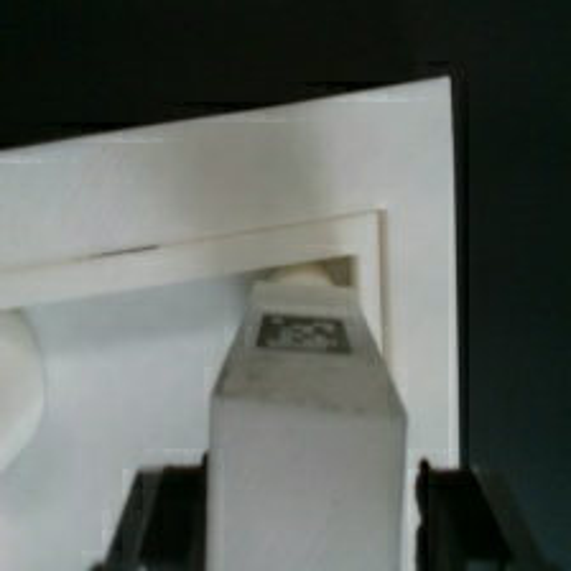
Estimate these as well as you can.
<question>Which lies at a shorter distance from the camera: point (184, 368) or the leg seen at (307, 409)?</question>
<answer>leg seen at (307, 409)</answer>
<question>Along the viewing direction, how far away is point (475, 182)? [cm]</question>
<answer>14.9</answer>
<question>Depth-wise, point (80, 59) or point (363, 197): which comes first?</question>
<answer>point (363, 197)</answer>
